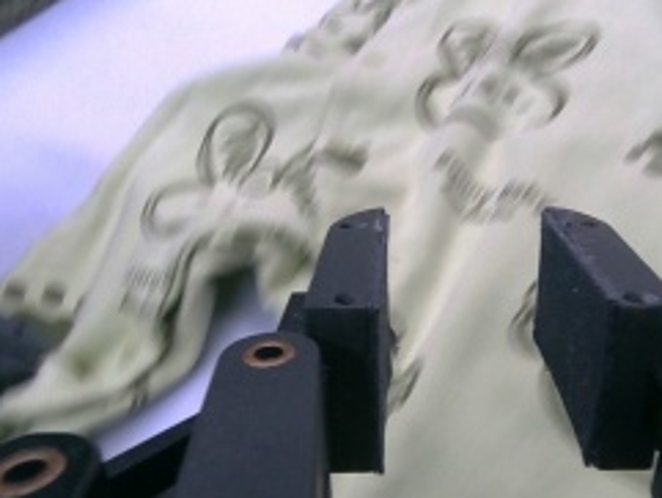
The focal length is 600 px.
> which one is more distant the spot at pixel column 289, row 254 or the spot at pixel column 410, row 12
The spot at pixel column 410, row 12.
> I'd like to know the distance between the spot at pixel column 567, row 287 and the spot at pixel column 289, row 254.
4.7 inches.
> The spot at pixel column 550, row 441 further away than the spot at pixel column 226, row 210? Write 1 for yes and 0 for no.
0
> Give the depth of the spot at pixel column 267, row 345 relative to the camera.
3.1 inches.
> what depth is the spot at pixel column 144, row 83 at
13.2 inches.
> distance from camera to the spot at pixel column 567, row 287?
3.6 inches.
